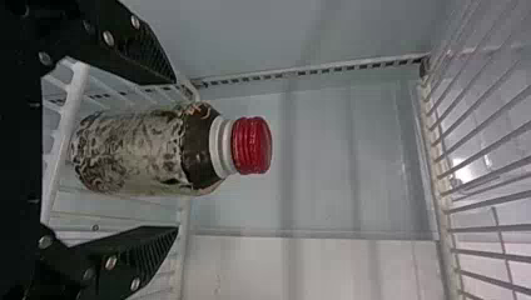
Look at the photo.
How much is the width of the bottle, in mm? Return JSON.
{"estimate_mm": 54}

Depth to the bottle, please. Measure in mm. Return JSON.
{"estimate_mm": 162}

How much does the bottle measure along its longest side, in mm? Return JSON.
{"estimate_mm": 133}

